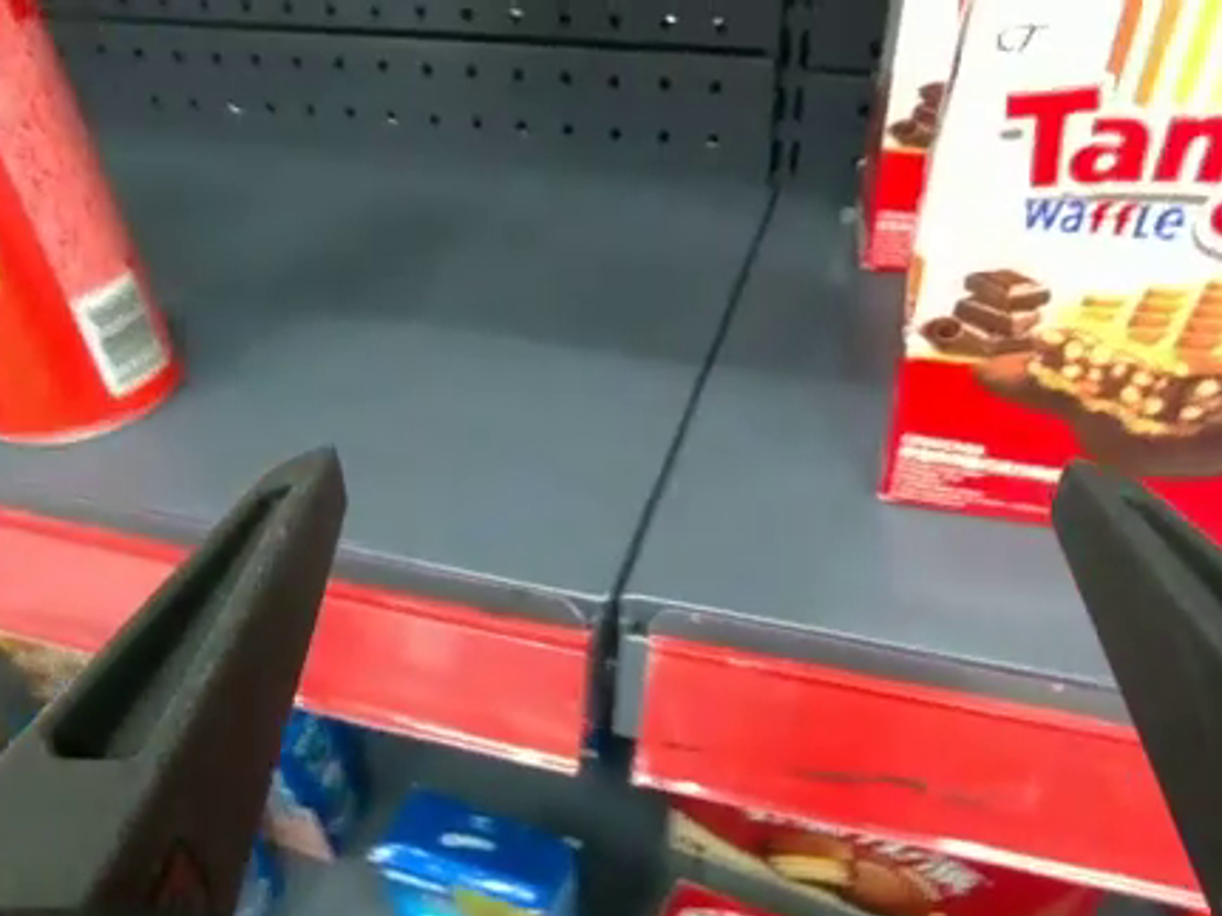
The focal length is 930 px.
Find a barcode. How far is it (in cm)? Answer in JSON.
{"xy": [111, 310], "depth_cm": 29.8}
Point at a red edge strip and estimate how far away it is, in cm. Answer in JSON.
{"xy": [900, 761], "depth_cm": 23.0}
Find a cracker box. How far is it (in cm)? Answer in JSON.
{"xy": [1220, 143], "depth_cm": 19.3}
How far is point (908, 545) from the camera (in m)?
0.261
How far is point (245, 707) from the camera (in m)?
0.090
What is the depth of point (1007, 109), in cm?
19.8
